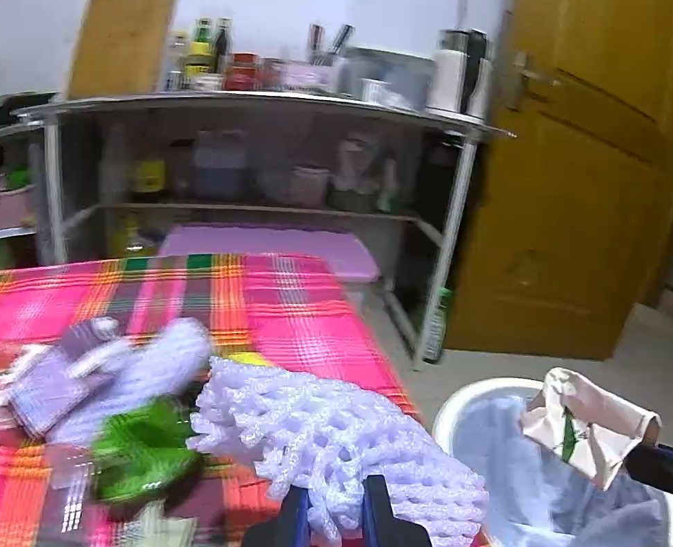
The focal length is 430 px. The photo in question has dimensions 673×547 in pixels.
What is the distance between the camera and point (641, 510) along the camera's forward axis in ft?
0.884

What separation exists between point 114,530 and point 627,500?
43.4 centimetres

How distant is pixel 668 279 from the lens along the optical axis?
7.662 ft

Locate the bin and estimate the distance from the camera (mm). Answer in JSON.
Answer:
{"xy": [449, 419], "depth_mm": 317}

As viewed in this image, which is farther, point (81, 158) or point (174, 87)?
point (174, 87)

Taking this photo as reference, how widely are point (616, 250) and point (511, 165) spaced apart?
56.4 cm

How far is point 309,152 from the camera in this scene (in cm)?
138.8

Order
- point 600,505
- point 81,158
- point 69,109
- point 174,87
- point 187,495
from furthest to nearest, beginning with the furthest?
point 174,87 > point 81,158 > point 69,109 > point 600,505 > point 187,495

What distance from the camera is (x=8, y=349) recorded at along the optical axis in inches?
9.39

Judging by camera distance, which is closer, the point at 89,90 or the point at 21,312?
the point at 21,312

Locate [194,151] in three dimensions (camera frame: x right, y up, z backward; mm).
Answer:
(-413, 380, -1180)

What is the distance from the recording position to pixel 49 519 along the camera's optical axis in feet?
0.521

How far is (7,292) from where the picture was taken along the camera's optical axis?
384mm

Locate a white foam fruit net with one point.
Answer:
[344, 454]

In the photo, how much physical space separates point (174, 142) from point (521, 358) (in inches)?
53.31

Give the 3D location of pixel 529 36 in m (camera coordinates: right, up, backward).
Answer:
(0.529, 0.716, -0.992)

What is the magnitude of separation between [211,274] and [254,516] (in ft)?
1.028

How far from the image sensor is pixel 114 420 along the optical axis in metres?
0.175

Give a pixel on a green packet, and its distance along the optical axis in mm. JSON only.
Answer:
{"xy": [141, 460], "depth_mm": 170}

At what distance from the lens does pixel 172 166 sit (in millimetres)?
1212
